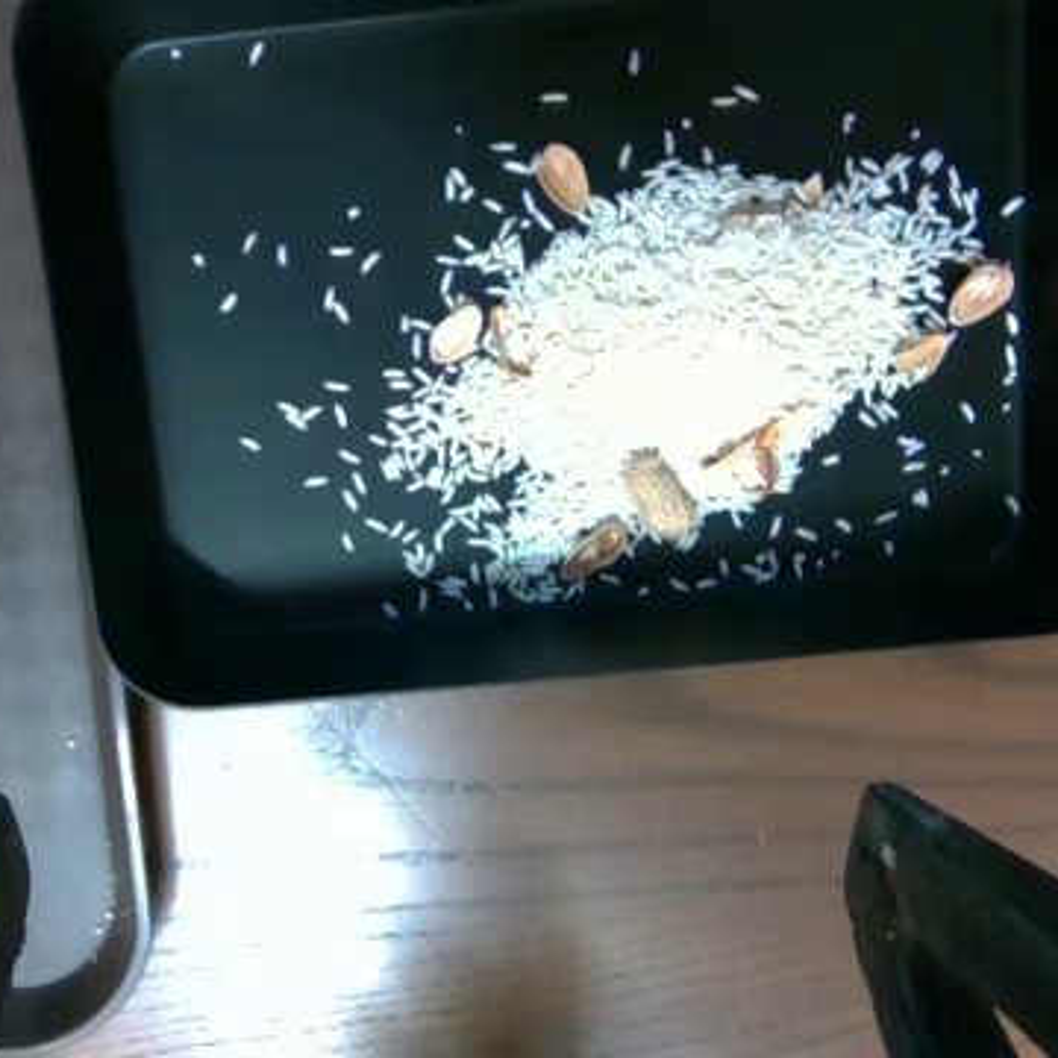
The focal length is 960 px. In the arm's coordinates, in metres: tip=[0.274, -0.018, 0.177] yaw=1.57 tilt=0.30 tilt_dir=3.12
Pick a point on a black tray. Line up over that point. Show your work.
Black tray: at (201, 148)
Spot straight below the gripper: (418, 564)
Offset right in the image ≈ -0.059 m
Offset up in the image ≈ 0.117 m
Image right, in the arm's axes = (cos(yaw), sin(yaw)) = (cos(1.57), sin(1.57)) = (0.001, 1.000)
Image up, in the arm's axes = (-sin(yaw), cos(yaw)) = (-1.000, 0.001)
Move = offset right × image right + offset up × image up = -0.059 × (0.001, 1.000) + 0.117 × (-1.000, 0.001) = (-0.117, -0.059) m
Goal = tip + move = (0.274, -0.018) + (-0.117, -0.059) = (0.157, -0.077) m
Length of the move = √((-0.117)² + (-0.059)²) = 0.131 m
Lined up already (within 0.02 m)? 0.131 ≥ 0.02, so no
